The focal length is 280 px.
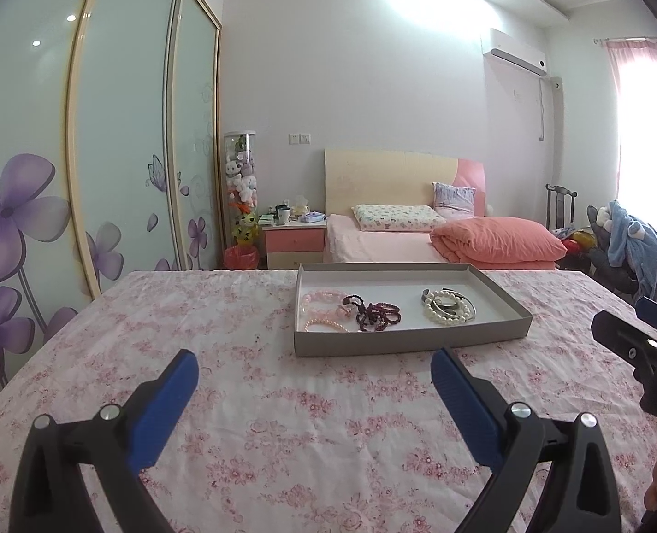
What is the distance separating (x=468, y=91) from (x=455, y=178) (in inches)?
35.21

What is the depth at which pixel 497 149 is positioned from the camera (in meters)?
2.249

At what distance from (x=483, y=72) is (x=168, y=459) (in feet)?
10.439

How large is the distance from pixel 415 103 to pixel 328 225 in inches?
52.76

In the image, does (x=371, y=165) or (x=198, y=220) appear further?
(x=371, y=165)

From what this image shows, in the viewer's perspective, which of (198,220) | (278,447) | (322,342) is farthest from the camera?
(198,220)

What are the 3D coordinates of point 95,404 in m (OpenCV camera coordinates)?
(-0.241, 0.143, 0.192)

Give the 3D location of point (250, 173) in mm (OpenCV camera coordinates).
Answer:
(-593, -712, 2030)

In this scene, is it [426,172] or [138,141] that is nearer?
[138,141]

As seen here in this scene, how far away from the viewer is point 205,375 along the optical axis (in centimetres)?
26.6

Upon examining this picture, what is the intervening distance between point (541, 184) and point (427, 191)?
154.7 centimetres

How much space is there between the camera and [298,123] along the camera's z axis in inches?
82.12

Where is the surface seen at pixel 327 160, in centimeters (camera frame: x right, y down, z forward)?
(-0.6, -84.9, 215.2)

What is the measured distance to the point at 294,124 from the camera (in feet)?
6.846

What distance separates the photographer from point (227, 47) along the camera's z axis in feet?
5.771

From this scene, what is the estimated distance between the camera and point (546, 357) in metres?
0.281

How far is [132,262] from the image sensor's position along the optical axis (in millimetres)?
1030

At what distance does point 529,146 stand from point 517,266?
2.011 m

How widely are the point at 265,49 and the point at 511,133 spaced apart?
2.434 m

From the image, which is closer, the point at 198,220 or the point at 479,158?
the point at 198,220

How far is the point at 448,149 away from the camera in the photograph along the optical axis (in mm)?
2235

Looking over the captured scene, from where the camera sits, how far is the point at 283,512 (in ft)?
0.454

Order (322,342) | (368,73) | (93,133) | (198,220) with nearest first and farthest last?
(322,342) → (93,133) → (198,220) → (368,73)
